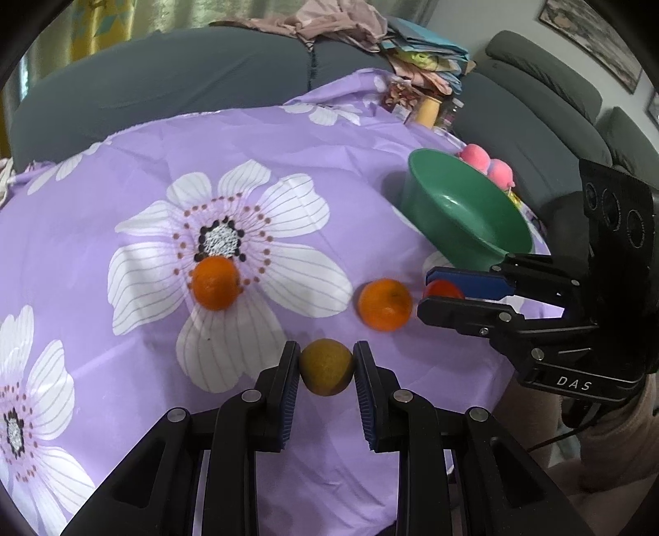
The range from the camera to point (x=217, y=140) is 32 cm.
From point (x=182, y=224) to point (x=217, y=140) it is 21 cm.
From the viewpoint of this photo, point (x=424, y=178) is 34 cm away.
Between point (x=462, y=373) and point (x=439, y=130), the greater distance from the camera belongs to point (x=439, y=130).
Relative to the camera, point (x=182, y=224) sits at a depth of 20 cm.
